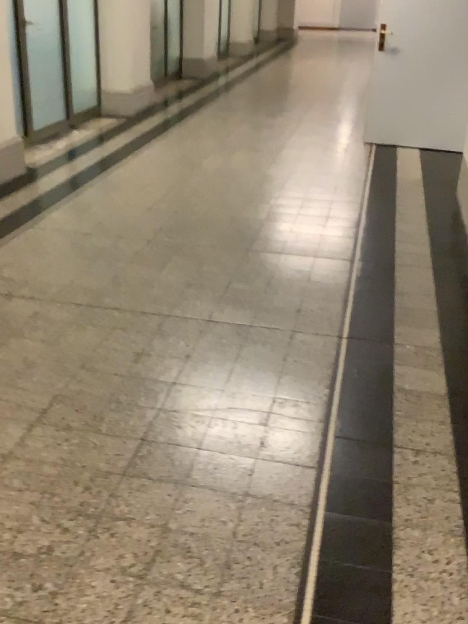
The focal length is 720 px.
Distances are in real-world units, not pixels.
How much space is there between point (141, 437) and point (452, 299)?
6.34ft

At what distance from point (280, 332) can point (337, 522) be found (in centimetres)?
124

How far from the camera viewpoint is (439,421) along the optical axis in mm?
2698

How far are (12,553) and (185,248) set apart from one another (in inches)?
99.9

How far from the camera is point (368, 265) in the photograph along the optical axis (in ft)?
13.5

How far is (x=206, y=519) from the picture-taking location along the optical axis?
84.6 inches

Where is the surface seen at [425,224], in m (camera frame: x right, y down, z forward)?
(1.25, -0.57, 4.78)

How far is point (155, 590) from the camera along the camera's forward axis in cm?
189

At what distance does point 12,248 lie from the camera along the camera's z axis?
4174mm

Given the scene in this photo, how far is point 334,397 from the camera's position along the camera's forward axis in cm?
280

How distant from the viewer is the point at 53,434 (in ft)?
8.23

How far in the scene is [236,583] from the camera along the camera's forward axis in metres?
1.93

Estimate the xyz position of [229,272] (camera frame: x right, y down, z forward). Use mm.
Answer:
(-25, -217, 3934)

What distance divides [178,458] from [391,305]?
1.63m

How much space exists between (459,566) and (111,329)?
71.5 inches

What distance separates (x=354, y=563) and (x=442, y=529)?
0.32 m

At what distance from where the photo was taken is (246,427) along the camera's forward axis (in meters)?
2.60

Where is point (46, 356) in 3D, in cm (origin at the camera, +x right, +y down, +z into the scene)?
(-79, 19, 301)
